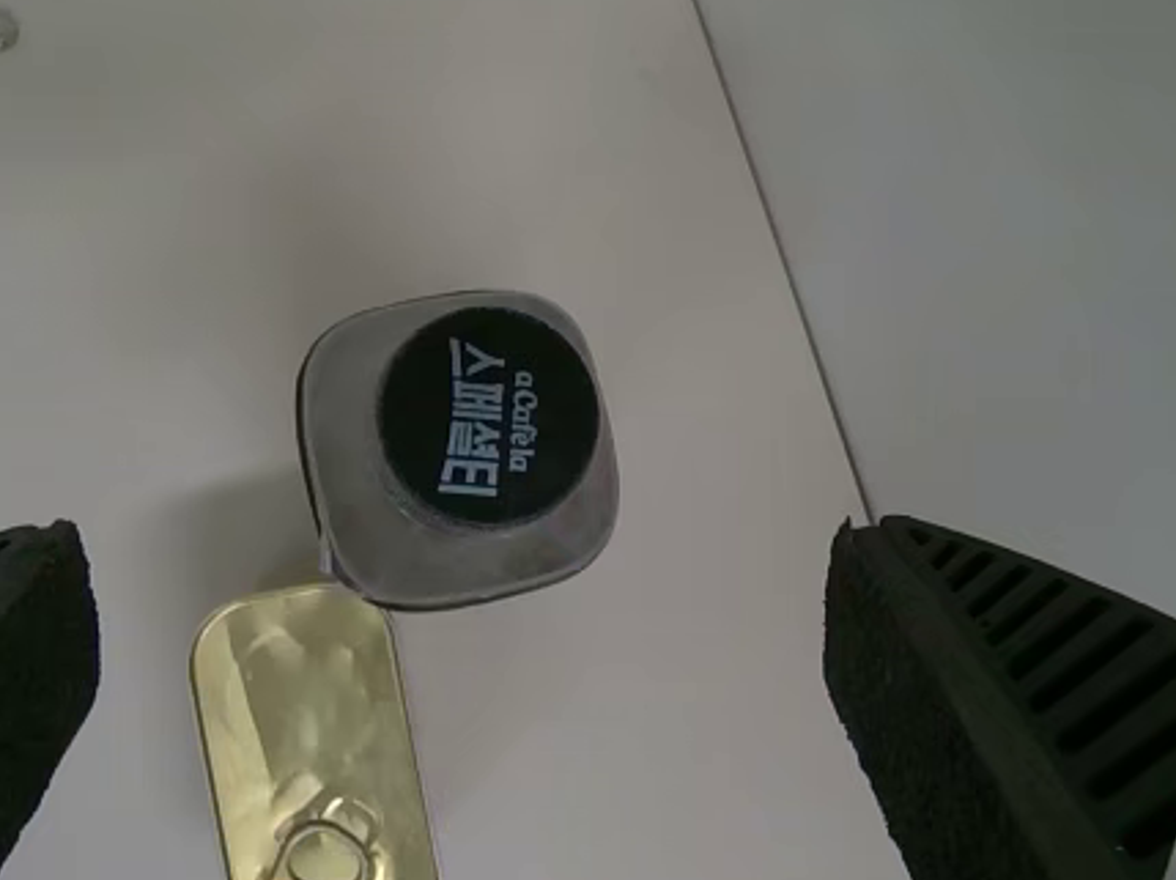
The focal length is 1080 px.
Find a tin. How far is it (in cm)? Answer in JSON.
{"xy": [316, 771], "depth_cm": 28.9}
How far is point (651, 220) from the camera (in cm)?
36.6
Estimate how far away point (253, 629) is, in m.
0.287
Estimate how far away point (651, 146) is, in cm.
36.8
